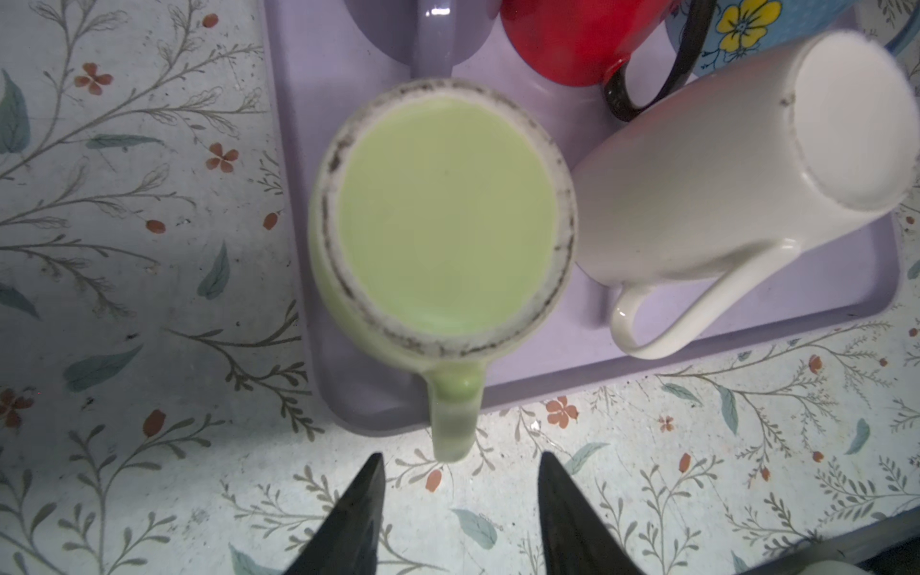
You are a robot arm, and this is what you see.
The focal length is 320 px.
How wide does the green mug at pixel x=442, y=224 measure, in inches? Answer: Approximately 2.1 inches
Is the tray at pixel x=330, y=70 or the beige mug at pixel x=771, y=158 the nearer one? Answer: The beige mug
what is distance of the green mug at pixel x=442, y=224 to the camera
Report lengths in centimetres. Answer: Approximately 6.9 centimetres
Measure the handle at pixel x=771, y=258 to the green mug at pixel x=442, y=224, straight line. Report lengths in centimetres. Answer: Approximately 11.4 centimetres
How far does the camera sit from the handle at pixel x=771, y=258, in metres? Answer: Approximately 0.108 metres
